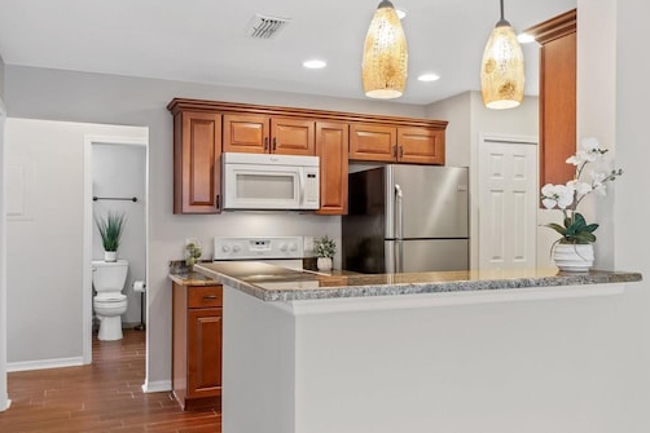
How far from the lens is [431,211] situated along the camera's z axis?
4.53 metres

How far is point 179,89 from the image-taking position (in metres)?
4.38

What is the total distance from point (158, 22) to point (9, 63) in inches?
58.2

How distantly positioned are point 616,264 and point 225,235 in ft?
9.85

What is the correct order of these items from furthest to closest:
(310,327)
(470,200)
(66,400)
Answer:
(470,200), (66,400), (310,327)

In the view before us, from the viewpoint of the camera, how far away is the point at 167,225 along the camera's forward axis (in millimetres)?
4349

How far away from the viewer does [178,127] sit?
4260 mm

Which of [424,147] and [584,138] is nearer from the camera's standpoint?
[584,138]

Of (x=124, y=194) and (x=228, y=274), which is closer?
(x=228, y=274)

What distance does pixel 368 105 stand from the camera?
504 cm

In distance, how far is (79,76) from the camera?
161 inches

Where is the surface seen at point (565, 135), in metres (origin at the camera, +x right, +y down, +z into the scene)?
(1.07, -0.37, 2.60)

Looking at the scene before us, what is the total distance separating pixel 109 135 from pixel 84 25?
229 cm

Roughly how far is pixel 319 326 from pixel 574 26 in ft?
5.91

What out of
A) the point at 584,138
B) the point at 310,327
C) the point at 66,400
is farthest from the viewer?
the point at 66,400

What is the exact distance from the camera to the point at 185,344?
3.86 m

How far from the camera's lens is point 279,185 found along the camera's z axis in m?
4.36

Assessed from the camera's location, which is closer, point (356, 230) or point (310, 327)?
point (310, 327)

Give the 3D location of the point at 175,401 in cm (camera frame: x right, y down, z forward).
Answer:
(-109, 135, 405)

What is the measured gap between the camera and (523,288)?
1.94 metres

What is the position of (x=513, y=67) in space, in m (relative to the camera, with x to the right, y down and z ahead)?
(0.59, -0.47, 1.81)

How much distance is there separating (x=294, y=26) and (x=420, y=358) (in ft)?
6.98

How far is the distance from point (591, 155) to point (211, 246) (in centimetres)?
301
